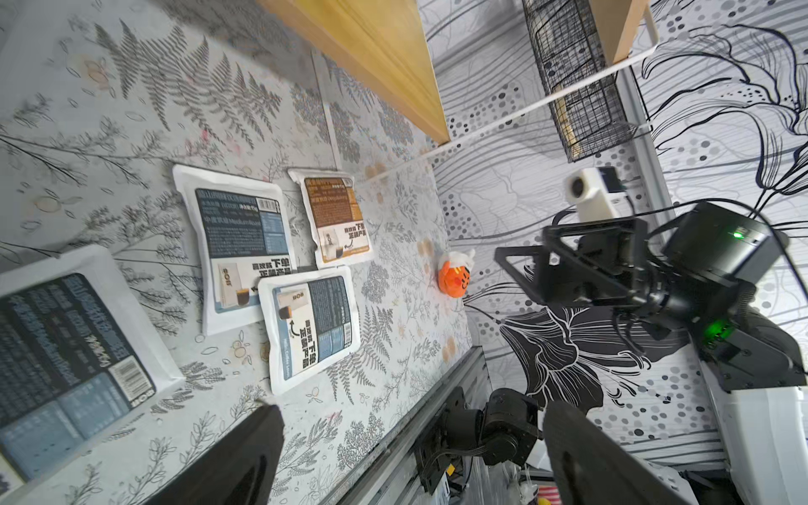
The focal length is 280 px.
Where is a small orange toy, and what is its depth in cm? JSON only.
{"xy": [458, 264], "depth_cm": 59.4}
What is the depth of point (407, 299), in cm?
49.1
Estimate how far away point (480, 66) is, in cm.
75.8
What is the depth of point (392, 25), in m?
0.251
